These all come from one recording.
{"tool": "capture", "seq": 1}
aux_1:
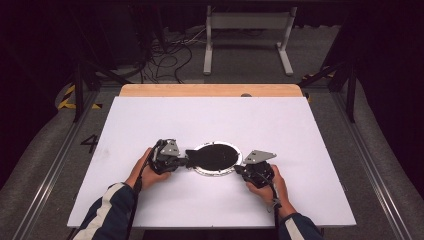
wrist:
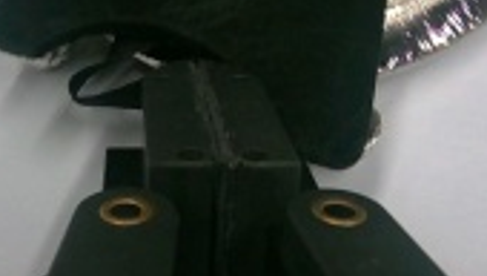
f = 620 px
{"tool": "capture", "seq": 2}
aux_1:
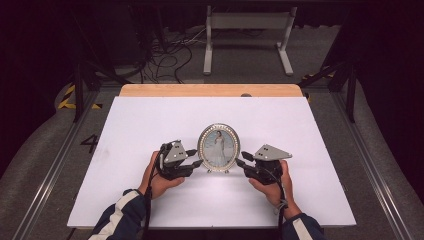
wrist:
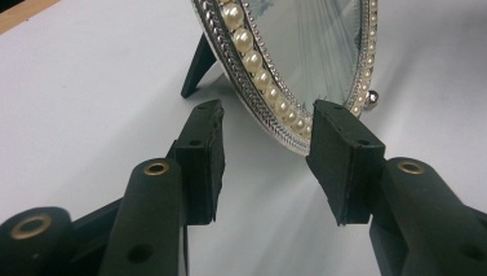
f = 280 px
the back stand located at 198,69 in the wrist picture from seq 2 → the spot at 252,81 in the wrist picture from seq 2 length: 10.3 cm
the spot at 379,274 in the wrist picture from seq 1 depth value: 6.6 cm
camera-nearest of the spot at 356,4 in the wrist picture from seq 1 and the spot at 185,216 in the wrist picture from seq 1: the spot at 185,216 in the wrist picture from seq 1
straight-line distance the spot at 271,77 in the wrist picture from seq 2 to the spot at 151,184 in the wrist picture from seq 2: 5.3 cm
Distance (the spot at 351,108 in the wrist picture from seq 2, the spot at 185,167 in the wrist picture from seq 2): 11.3 cm
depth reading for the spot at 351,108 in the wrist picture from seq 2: 15.8 cm
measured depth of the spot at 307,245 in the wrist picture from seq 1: 7.0 cm
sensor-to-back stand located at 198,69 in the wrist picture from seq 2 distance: 19.1 cm
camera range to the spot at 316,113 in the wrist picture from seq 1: 10.7 cm
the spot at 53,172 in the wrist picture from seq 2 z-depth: 17.7 cm
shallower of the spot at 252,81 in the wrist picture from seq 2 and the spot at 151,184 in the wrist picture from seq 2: the spot at 151,184 in the wrist picture from seq 2
